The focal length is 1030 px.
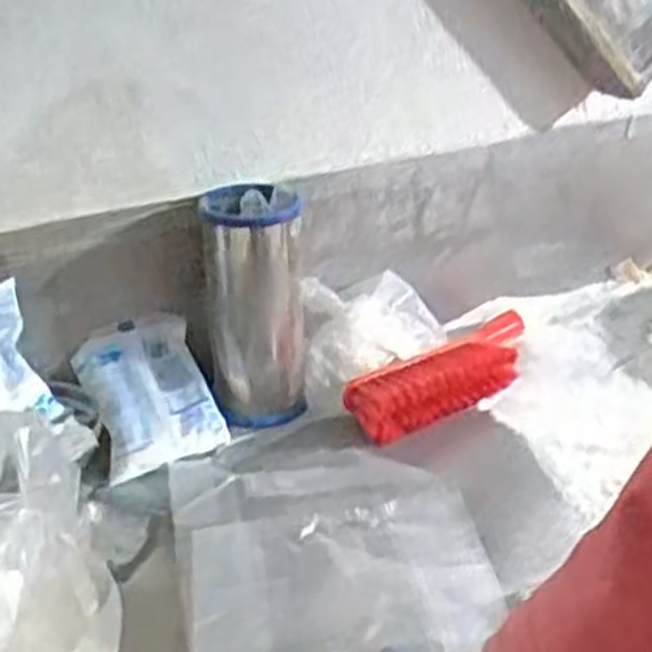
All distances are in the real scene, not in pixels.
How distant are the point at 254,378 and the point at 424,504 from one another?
28.0cm

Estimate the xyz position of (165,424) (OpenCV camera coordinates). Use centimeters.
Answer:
(-15.2, 9.3, 97.4)

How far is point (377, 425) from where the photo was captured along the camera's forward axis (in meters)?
0.976

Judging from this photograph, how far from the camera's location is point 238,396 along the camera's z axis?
1072 mm

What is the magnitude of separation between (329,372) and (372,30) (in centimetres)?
40.6

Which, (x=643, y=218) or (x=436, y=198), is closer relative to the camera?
(x=436, y=198)

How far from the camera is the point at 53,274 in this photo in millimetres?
955

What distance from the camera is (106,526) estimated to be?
0.876 metres

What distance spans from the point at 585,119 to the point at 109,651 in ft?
3.150

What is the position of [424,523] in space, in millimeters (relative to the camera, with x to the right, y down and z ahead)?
(79, 161, 844)

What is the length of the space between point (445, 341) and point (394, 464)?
0.260m

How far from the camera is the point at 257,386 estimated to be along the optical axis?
42.41 inches

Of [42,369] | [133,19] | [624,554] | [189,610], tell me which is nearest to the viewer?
[624,554]

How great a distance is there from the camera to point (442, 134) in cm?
127.6

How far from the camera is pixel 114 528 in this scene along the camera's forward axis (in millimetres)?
874

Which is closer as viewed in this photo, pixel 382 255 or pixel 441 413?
pixel 441 413

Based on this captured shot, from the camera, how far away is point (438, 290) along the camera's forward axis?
1240 millimetres

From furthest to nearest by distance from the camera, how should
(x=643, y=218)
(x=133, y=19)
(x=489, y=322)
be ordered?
(x=643, y=218) → (x=489, y=322) → (x=133, y=19)

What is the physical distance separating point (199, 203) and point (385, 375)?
0.248 meters

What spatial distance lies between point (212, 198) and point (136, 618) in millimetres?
427

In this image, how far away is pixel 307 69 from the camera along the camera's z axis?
46.40 inches

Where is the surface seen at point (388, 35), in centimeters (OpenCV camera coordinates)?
(7.0, -33.0, 117.2)
